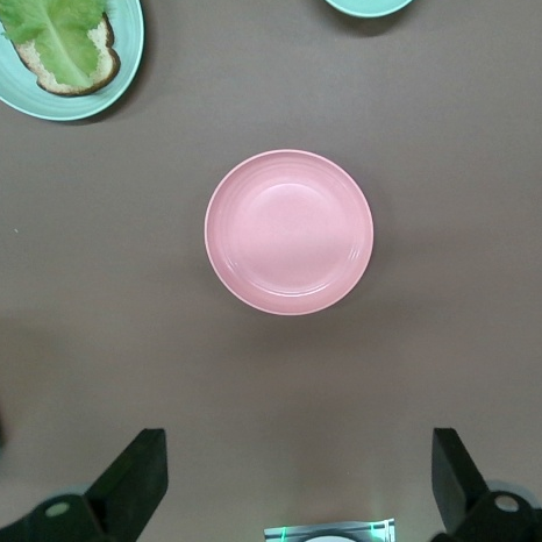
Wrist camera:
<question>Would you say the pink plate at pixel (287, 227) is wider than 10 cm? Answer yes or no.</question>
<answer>Yes.</answer>
